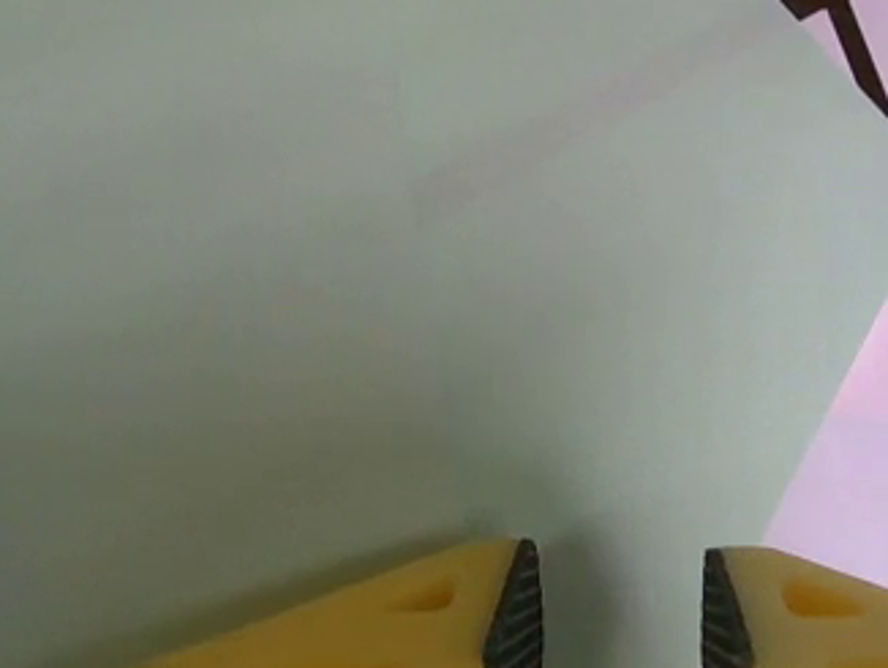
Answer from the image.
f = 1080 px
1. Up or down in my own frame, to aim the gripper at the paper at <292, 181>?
up
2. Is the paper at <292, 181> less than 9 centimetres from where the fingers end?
yes
